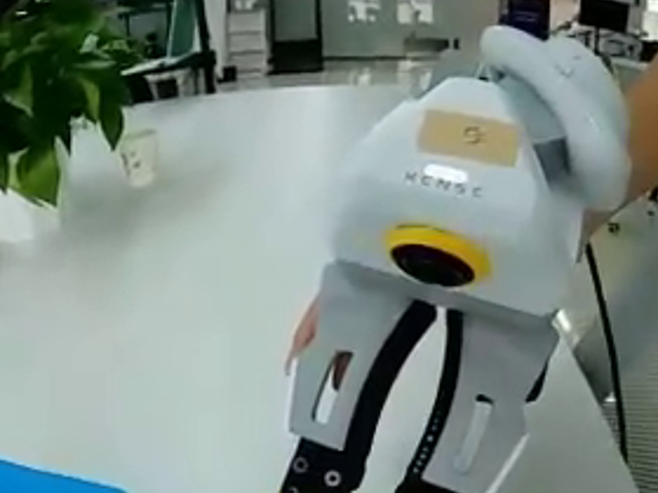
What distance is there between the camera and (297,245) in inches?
20.40

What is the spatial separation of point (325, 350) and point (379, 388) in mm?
23

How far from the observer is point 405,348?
170 millimetres

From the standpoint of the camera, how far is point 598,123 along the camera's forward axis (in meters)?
0.11

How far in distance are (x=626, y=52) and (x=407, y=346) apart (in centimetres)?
561.2

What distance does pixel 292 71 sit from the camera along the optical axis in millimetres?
6011

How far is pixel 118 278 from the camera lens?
473 millimetres

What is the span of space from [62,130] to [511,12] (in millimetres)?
6263

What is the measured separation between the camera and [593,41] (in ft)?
13.96

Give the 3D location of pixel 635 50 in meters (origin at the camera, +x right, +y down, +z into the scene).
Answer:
(3.264, -2.240, 4.341)

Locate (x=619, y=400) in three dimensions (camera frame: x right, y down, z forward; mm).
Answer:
(203, 103, 292)

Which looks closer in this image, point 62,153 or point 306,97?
point 62,153

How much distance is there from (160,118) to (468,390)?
1.34 meters

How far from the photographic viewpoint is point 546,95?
119 mm

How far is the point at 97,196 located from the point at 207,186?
0.18 meters

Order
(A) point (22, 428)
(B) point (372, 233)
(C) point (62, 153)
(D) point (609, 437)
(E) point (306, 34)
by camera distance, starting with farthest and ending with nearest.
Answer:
(E) point (306, 34), (C) point (62, 153), (A) point (22, 428), (D) point (609, 437), (B) point (372, 233)

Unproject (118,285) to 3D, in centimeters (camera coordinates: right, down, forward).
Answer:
(-21.0, 3.5, 46.2)

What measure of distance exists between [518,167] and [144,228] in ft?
1.79

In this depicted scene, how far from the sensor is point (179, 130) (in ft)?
3.69

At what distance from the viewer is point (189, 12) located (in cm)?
160.9

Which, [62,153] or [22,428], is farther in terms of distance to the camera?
[62,153]

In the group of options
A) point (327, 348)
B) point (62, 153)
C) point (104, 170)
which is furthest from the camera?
point (104, 170)

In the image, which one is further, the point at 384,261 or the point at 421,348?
the point at 421,348
